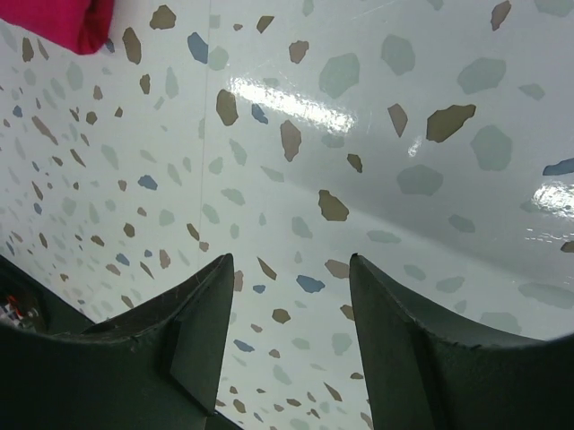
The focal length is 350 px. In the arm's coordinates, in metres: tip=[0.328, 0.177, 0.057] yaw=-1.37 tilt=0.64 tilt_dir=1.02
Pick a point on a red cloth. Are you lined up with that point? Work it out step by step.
Red cloth: at (76, 24)
Spot straight below the gripper: (334, 219)
Error right in the picture ≈ -0.134 m
Error up in the picture ≈ 0.093 m
Picture right, in the arm's axes = (cos(yaw), sin(yaw)) = (cos(-1.37), sin(-1.37)) = (0.199, -0.980)
Picture up, in the arm's axes = (-sin(yaw), cos(yaw)) = (0.980, 0.199)
Move = error right * picture right + error up * picture up = -0.134 * (0.199, -0.980) + 0.093 * (0.980, 0.199) = (0.064, 0.150) m
New position = tip + move = (0.328, 0.177) + (0.064, 0.150) = (0.392, 0.327) m
Distance to move = sqrt(0.064^2 + 0.150^2) = 0.163 m
Lined up (within 0.02 m)? 0.163 >= 0.02, so no
